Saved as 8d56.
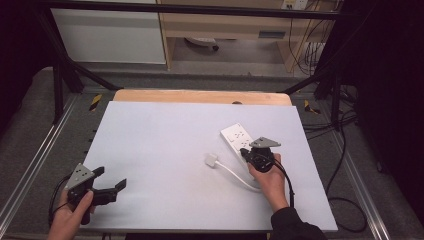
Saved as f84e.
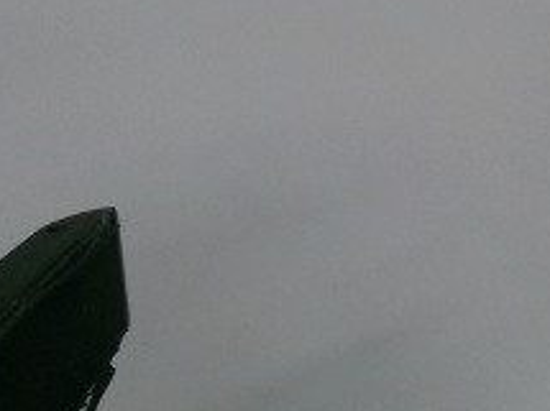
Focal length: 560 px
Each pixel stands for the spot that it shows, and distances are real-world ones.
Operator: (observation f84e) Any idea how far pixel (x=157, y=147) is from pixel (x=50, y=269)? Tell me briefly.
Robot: Just about 0.150 m.
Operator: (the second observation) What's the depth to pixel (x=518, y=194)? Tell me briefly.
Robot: Roughly 0.209 m from the viewpoint.
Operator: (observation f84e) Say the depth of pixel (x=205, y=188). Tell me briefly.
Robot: 0.206 m or so.
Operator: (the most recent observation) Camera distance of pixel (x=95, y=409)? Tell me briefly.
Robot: 0.149 m.
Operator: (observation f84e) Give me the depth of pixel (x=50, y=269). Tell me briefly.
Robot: 0.074 m.
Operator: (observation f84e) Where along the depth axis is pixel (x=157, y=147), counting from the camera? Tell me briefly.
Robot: I'd say 0.220 m.
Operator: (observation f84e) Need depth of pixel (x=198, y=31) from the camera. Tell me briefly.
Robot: Somewhere near 0.277 m.
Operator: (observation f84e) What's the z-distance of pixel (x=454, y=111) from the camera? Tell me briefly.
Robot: Somewhere near 0.243 m.
